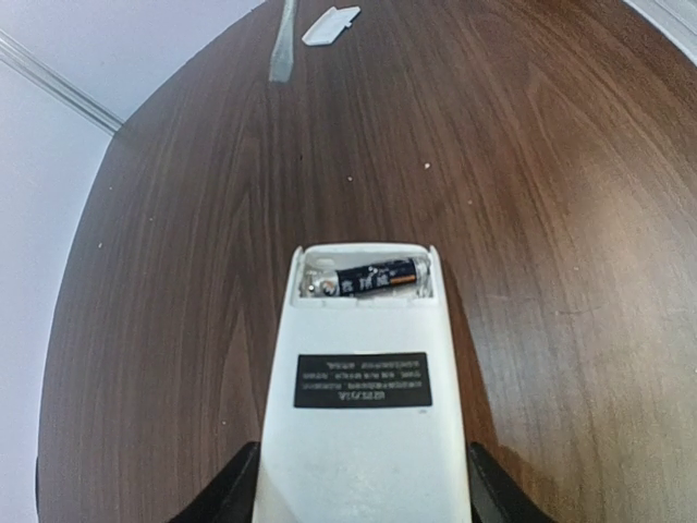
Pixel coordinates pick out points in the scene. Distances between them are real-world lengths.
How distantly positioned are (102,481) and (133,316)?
0.464 ft

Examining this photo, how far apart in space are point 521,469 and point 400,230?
0.352 ft

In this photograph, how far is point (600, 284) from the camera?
0.11 meters

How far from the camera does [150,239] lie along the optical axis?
288mm

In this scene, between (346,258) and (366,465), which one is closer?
(366,465)

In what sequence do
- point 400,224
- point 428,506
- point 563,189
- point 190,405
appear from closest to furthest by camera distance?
point 428,506 < point 563,189 < point 400,224 < point 190,405

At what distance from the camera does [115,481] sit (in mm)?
204

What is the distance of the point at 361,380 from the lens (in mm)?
97

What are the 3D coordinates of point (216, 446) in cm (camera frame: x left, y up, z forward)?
(7.4, -9.0, 16.7)

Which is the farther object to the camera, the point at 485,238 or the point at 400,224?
the point at 400,224

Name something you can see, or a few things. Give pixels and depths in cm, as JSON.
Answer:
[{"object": "remote control", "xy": [364, 436], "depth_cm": 8.6}, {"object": "dark battery", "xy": [377, 279], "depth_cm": 13.0}]

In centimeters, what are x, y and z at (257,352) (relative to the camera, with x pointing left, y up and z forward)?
(5.0, -4.0, 17.5)

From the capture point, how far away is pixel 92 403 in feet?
0.84

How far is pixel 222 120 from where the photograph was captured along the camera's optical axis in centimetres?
30.3

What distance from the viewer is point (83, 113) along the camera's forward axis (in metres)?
0.54

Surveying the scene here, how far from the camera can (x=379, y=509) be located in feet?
0.24

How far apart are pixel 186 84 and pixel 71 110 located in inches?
13.37
